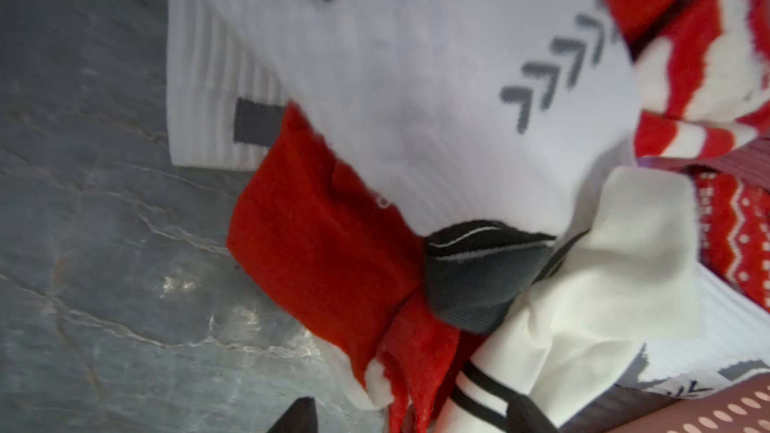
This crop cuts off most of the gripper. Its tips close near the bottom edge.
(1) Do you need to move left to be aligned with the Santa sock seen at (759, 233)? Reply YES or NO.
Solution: NO
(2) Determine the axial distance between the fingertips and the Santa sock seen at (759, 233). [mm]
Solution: around 70 mm
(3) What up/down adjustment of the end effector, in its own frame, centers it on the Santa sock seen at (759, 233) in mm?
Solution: 26 mm up
